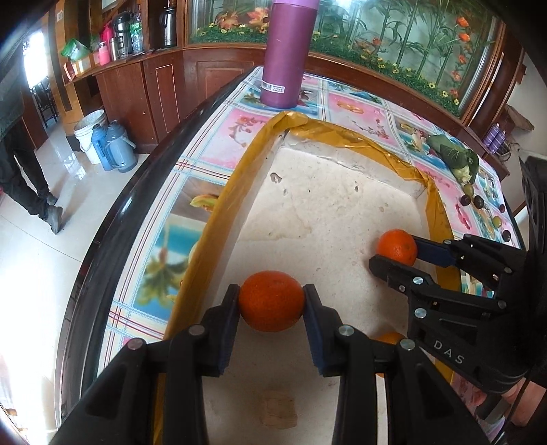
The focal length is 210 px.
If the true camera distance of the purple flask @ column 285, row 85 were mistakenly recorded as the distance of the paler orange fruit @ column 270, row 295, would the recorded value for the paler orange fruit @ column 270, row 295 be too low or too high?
too high
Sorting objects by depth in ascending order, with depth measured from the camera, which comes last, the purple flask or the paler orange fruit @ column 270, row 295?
the purple flask
